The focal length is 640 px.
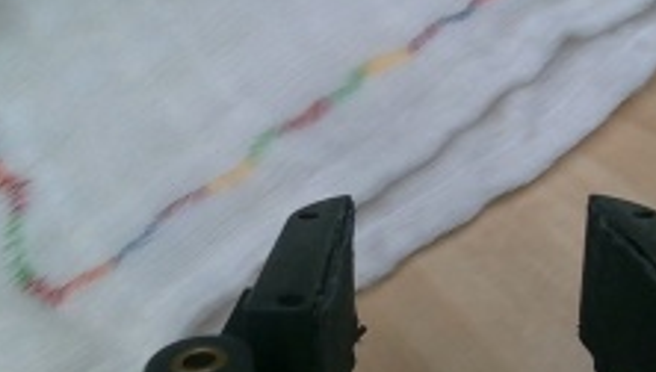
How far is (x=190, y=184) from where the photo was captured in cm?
16.9

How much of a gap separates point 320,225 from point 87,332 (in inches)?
3.29

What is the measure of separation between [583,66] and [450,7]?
0.139 feet

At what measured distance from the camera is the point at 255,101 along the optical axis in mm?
179

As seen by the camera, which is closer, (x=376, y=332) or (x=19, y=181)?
(x=376, y=332)

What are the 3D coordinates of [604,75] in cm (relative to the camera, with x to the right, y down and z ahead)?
(7.8, -3.1, 17.2)

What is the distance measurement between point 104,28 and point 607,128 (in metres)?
0.148

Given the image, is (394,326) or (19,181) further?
(19,181)

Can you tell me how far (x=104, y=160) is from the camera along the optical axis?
17.6cm

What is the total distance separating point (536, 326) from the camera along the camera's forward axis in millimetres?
142

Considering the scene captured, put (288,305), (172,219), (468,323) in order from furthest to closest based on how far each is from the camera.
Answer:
(172,219)
(468,323)
(288,305)

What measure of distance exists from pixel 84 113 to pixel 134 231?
0.042 m

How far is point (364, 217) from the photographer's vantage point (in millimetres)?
159

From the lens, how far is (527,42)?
174 millimetres

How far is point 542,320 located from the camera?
14.2cm

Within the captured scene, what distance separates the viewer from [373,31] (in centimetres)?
18.5

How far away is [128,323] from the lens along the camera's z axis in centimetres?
15.2

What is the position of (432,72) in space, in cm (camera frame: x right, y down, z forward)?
(2.9, -3.1, 17.4)

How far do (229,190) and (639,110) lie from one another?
0.113 m

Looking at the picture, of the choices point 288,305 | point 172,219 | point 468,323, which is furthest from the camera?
point 172,219

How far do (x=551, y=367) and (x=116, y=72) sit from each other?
0.141 metres

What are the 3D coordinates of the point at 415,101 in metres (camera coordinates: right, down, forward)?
(0.024, -0.022, 0.171)
